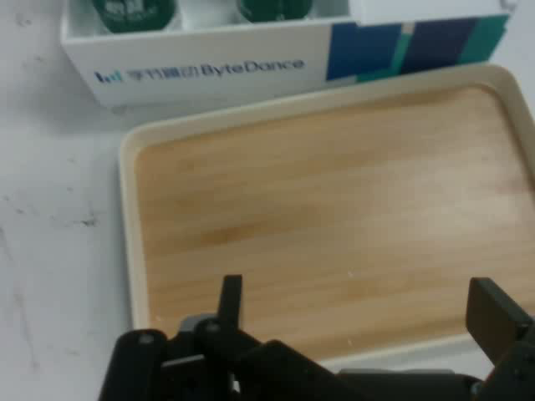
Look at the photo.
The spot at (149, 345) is 23.0 cm above the table.
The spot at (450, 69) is 1.6 cm above the table.
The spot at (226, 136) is 0.0 cm above the table.
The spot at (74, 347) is 0.0 cm above the table.
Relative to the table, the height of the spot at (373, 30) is 6.5 cm.
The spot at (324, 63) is 3.3 cm above the table.
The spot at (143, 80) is 3.1 cm above the table.
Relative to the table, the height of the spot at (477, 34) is 5.1 cm.
